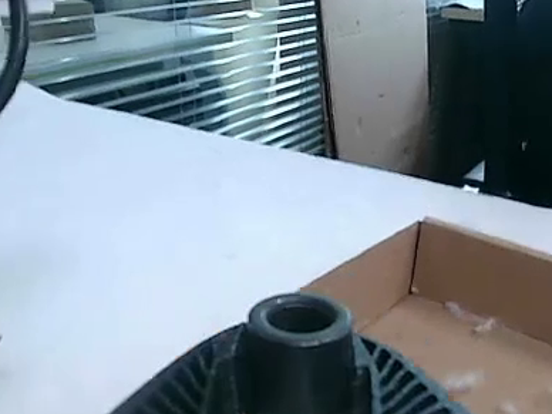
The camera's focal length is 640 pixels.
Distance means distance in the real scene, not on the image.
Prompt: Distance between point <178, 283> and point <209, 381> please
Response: Straight line: 24.5 centimetres.

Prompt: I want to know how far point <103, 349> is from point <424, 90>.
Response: About 95.5 centimetres, straight-line.

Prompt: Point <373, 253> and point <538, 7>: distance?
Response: I get 33.9 centimetres.

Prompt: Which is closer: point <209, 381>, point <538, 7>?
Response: Looks like point <209, 381>.

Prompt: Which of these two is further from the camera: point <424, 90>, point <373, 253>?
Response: Point <424, 90> is farther.

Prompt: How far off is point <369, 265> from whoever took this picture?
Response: Roughly 27.6 centimetres from the viewpoint.

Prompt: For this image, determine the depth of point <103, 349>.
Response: Its depth is about 29.8 centimetres.

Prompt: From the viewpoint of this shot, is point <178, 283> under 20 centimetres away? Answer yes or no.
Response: no

